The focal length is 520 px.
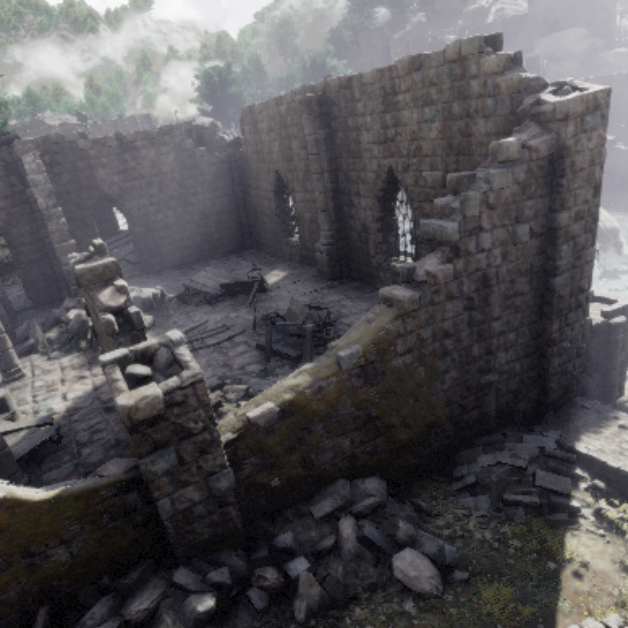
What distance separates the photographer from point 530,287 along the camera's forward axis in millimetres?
12076

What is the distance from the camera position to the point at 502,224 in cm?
1119

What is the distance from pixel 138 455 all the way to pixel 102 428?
4947mm

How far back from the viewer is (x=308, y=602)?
26.8 feet

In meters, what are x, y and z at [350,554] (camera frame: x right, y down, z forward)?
(0.66, 4.37, 8.92)

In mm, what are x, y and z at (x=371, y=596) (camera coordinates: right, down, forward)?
(997, 4911, 8465)

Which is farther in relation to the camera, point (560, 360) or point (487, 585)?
point (560, 360)

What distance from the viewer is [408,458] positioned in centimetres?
1136

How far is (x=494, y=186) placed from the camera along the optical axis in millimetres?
10799

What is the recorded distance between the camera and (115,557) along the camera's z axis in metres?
8.48

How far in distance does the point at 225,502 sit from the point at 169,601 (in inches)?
71.7

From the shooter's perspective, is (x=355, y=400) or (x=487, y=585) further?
(x=355, y=400)

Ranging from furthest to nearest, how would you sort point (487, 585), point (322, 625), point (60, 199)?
point (60, 199) > point (487, 585) > point (322, 625)

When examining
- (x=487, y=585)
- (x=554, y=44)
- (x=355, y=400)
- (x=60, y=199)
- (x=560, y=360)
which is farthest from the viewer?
(x=554, y=44)

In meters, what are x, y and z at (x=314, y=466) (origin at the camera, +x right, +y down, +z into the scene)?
(0.02, 3.15, 10.27)

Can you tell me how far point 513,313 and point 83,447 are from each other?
34.1ft

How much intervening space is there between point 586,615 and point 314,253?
687 inches

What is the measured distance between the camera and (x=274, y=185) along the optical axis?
80.1 ft

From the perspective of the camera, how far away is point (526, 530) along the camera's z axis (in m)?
9.62

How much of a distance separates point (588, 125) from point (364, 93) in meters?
7.51

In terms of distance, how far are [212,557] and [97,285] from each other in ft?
18.6

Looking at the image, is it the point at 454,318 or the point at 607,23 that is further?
the point at 607,23

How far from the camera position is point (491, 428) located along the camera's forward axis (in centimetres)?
1251
